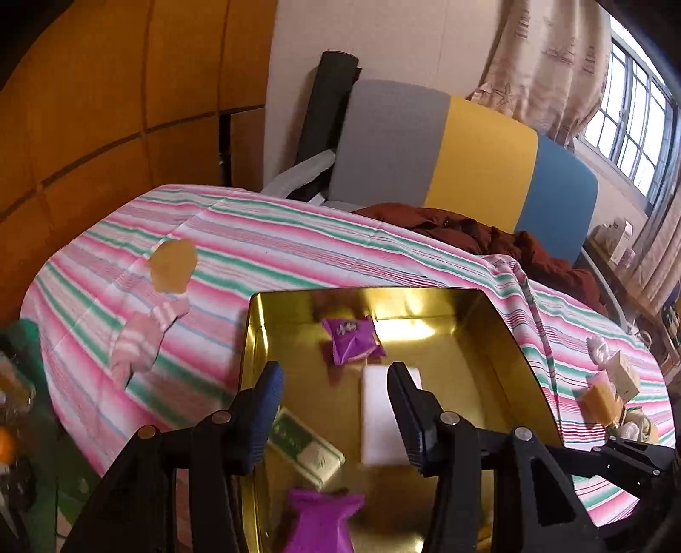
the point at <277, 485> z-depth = 16.8 centimetres
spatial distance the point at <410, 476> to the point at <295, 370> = 14.9 centimetres
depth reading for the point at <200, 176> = 86.3 centimetres
